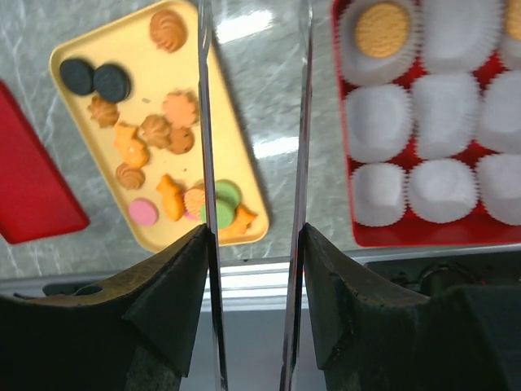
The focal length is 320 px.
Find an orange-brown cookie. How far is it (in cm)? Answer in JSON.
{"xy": [103, 112], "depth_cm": 40.9}
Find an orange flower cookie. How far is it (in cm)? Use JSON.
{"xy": [133, 150], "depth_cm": 42.1}
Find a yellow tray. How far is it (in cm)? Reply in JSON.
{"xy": [158, 72], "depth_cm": 38.0}
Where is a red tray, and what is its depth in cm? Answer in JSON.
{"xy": [476, 230], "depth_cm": 34.4}
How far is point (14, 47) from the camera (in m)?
0.412
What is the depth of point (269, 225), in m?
0.443
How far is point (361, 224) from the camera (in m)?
0.386
